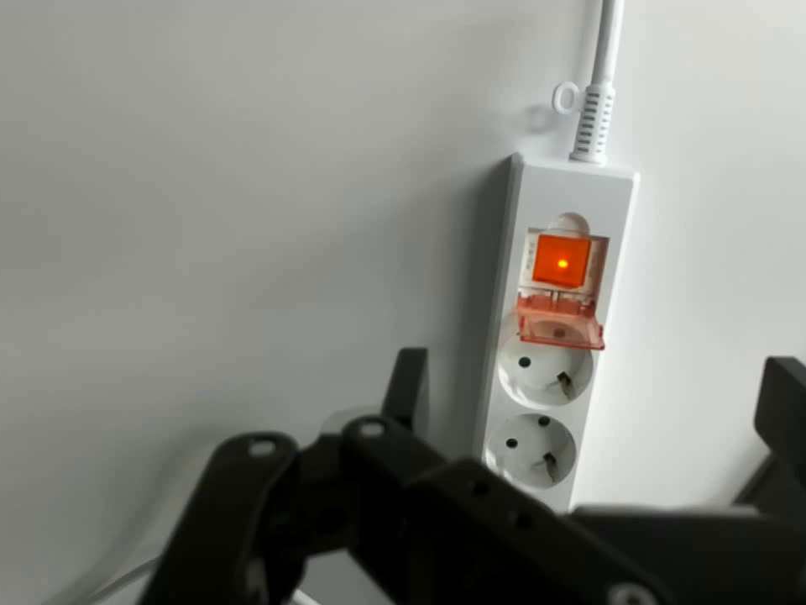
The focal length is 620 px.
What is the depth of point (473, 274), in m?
0.286
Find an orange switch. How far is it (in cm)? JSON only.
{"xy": [562, 259], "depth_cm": 24.8}
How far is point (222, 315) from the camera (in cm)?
29.2
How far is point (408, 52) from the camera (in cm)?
25.7
